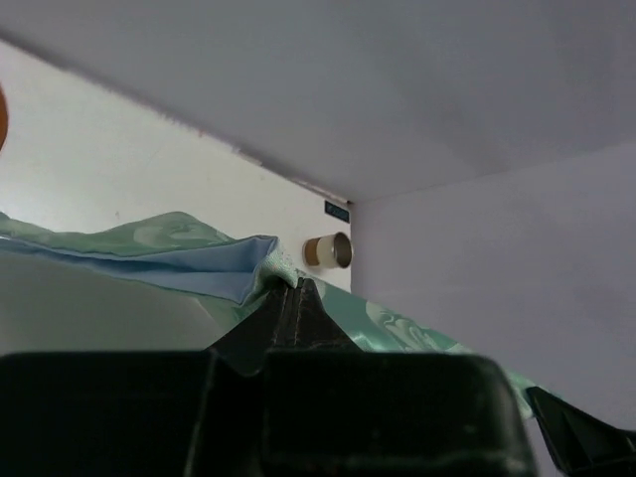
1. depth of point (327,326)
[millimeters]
94 millimeters.
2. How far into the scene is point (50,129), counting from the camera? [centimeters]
47.7 centimeters.
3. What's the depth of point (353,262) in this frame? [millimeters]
1019 millimeters.
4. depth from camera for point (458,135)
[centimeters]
68.4 centimeters.
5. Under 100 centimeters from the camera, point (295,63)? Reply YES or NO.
YES.
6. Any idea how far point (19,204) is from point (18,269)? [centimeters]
7.7 centimeters.
